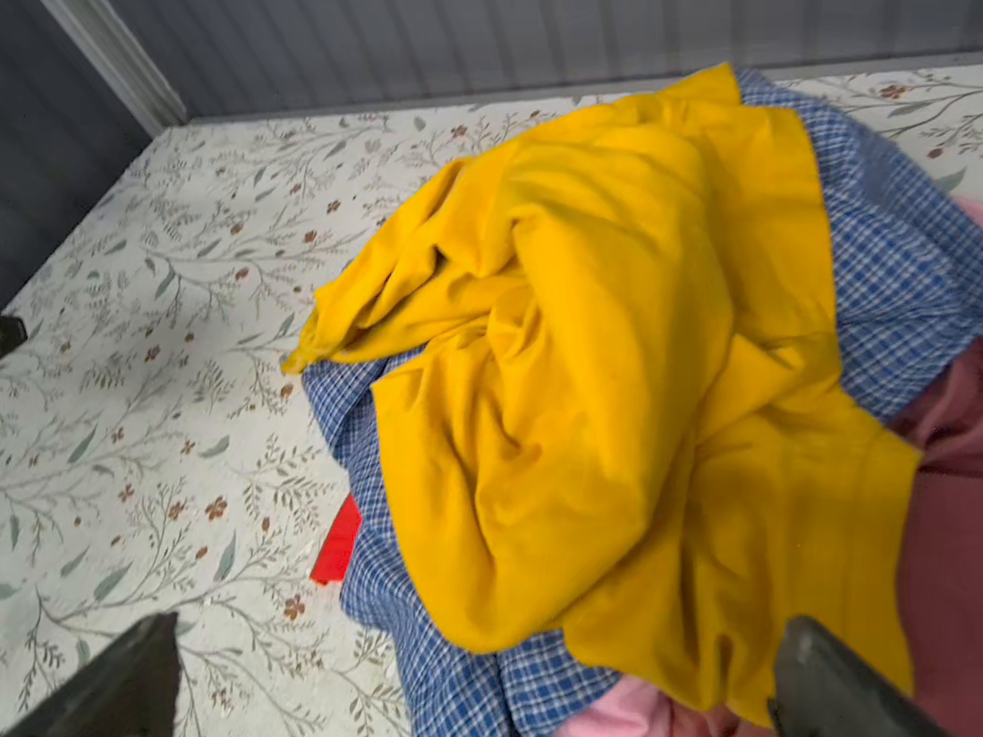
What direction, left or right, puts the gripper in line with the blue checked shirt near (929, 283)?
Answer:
right
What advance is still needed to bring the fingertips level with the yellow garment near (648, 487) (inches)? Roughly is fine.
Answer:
3
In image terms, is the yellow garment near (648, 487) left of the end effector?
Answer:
no
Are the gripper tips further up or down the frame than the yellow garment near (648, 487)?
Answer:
down
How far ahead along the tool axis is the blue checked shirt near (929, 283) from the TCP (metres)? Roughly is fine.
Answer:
0.16
